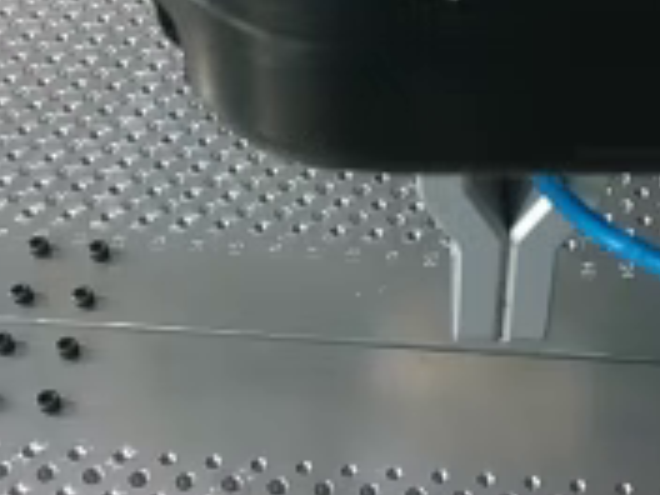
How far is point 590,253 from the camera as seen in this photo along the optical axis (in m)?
0.574

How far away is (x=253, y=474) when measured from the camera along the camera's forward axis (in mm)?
498

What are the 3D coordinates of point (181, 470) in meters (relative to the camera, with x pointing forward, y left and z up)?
(0.501, 0.064, -0.097)

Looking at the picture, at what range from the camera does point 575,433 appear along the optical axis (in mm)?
504

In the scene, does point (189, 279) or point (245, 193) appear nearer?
point (189, 279)

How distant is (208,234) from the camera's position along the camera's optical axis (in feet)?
1.938

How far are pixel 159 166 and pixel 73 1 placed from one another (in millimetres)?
159

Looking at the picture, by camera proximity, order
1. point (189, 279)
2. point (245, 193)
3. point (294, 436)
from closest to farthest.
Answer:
point (294, 436), point (189, 279), point (245, 193)

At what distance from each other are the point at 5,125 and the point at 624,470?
1.261 feet

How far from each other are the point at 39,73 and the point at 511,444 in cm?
35.9

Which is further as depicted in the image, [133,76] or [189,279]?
[133,76]

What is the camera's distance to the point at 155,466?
1.647 ft

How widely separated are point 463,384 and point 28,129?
11.42 inches

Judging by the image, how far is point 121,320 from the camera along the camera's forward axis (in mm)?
556

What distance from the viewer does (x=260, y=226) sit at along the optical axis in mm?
594

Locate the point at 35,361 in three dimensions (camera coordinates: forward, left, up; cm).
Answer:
(54.3, 13.6, -5.3)

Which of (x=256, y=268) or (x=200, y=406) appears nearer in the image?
(x=200, y=406)

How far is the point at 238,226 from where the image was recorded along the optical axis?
594 mm

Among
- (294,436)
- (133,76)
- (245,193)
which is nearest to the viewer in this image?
(294,436)

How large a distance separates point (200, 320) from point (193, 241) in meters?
0.052

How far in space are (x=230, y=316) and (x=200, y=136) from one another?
128 millimetres

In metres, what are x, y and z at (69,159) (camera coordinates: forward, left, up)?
(0.630, 0.140, 0.048)

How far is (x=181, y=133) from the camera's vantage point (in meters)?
0.643
